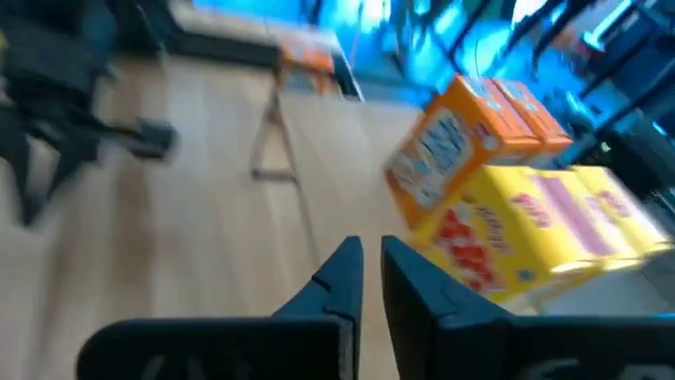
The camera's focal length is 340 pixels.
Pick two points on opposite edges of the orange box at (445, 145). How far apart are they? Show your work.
True size ≈ 12.6 cm
Opposite edges: (388, 181), (510, 106)
Size in the image = √((510 − 388)² + (181 − 106)²) = 143 px
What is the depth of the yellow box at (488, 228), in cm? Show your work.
True size ≈ 7.1 cm
Opposite edges: (459, 188), (534, 293)
Size in the image = √((534 − 459)² + (293 − 188)²) = 129 px
Distance from the camera = focal length × true size ÷ size in the image = 340 × 7.1 ÷ 129 = 18.7 cm
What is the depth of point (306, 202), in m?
0.29
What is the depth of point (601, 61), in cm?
346.6
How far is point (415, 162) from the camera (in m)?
0.30
